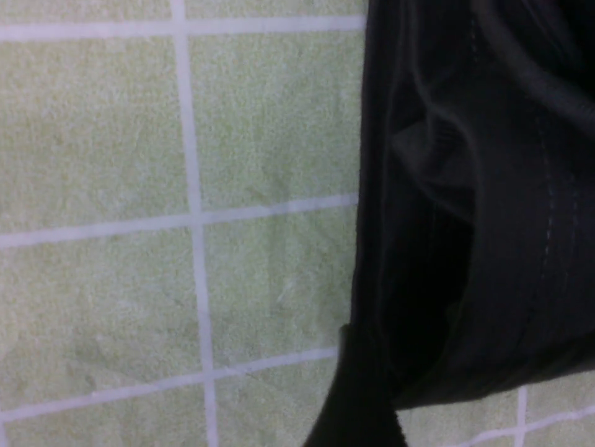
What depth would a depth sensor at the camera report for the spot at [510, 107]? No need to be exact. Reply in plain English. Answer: I'd say 11 cm.
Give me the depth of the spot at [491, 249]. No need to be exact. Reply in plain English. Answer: Estimated at 10 cm.
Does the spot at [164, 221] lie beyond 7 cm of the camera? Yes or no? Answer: yes
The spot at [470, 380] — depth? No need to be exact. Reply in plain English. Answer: Maybe 12 cm.
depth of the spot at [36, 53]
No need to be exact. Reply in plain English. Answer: The depth is 11 cm.
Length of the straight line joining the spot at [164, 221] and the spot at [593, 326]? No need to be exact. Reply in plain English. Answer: Looks like 9 cm.
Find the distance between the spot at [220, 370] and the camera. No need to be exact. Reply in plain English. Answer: Close to 14 cm.
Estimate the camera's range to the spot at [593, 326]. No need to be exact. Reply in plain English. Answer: About 12 cm from the camera.
